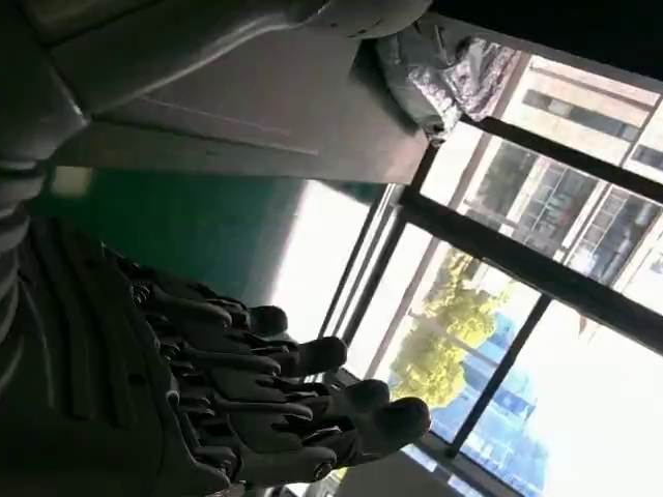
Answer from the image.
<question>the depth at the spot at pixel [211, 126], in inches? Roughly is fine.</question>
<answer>Around 13 in.</answer>
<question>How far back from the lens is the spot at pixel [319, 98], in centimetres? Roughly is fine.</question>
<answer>Around 42 cm.</answer>
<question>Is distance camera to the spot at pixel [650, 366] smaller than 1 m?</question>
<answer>No.</answer>
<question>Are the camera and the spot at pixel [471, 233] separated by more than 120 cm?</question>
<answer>Yes.</answer>
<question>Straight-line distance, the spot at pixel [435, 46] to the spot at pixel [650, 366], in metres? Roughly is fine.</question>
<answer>They're about 2.81 m apart.</answer>
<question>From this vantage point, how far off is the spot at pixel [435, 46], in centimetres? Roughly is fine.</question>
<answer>Looks like 45 cm.</answer>
